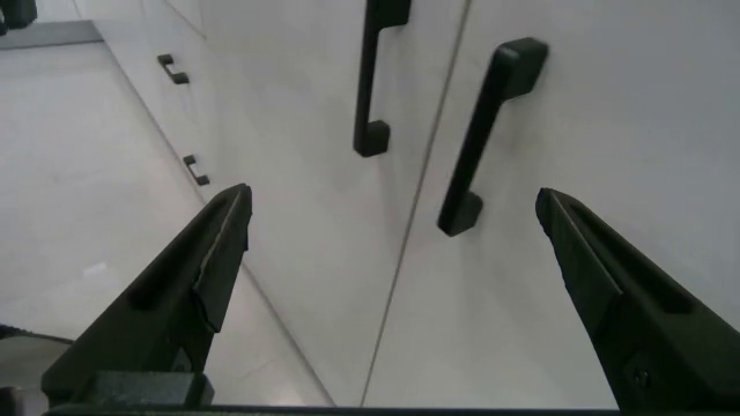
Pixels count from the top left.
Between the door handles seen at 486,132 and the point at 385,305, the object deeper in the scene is the point at 385,305.
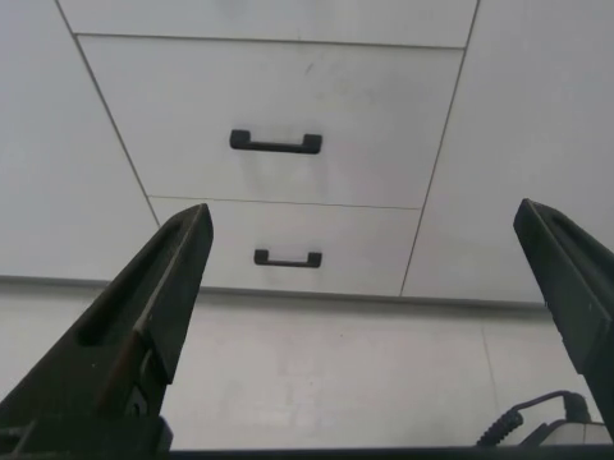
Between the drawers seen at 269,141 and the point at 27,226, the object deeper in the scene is the point at 27,226.
